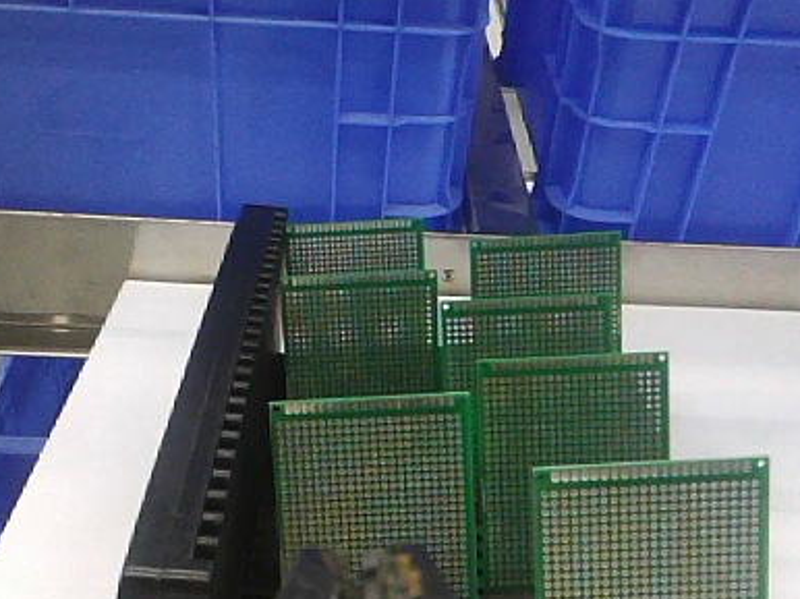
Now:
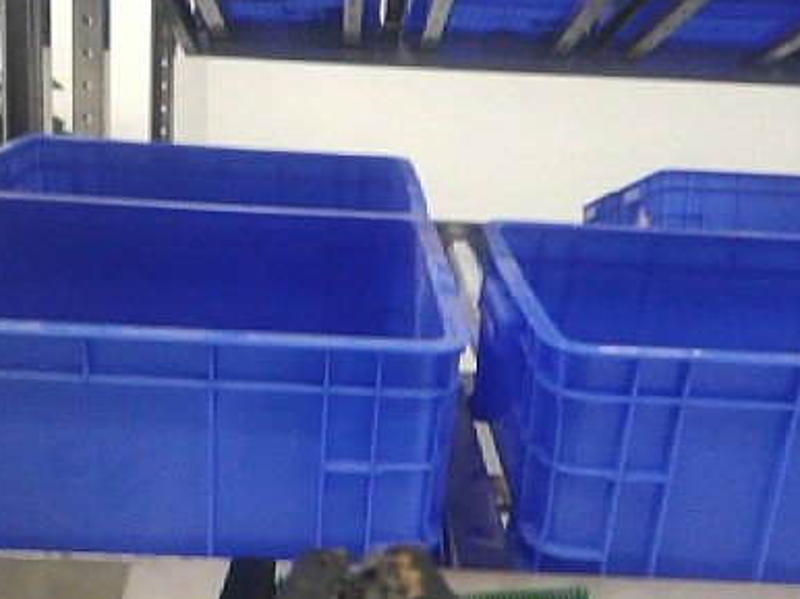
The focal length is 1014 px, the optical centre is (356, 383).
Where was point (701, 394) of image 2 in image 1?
[759, 33]
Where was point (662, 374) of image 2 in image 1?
[717, 8]
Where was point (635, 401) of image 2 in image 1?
[685, 39]
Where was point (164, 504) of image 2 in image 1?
[168, 160]
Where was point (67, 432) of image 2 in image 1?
[57, 76]
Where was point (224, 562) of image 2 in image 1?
[234, 224]
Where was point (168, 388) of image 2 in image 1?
[165, 24]
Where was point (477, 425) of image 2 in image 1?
[503, 92]
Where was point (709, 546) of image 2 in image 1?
[747, 207]
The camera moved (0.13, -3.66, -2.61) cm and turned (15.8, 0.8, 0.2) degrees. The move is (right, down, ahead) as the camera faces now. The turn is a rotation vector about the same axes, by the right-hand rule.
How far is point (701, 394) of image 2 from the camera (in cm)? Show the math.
Match in image 1: (759, 33)
Lens distortion: small
Without the rotation = (759, 33) rotated by (-15.8, -0.8, -0.2) degrees = (721, 325)
Disparity in y = 325 - 394 = -69 px
Pixels from centre = 325 - 383 = -58 px
Depth = (focal length * move down - pixels from centre * move ahead) / disparity = (1014 * (-3.66) - (-58) * (-2.61)) / (-69) = (-3711.24 - 151.38) / (-69) = -3862.62 / (-69) = 56.0 cm
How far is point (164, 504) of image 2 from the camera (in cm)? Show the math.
Match in image 1: (168, 160)
Lens distortion: small
Without the rotation = (168, 160) rotated by (-15.8, -0.8, -0.2) degrees = (157, 444)
Disparity in y = 444 - 504 = -60 px
Pixels from centre = 444 - 383 = 61 px
Depth = (focal length * move down - pixels from centre * move ahead) / disparity = (1014 * (-3.66) - 61 * (-2.61)) / (-60) = (-3711.24 - (-159.21)) / (-60) = -3552.03 / (-60) = 59.2 cm
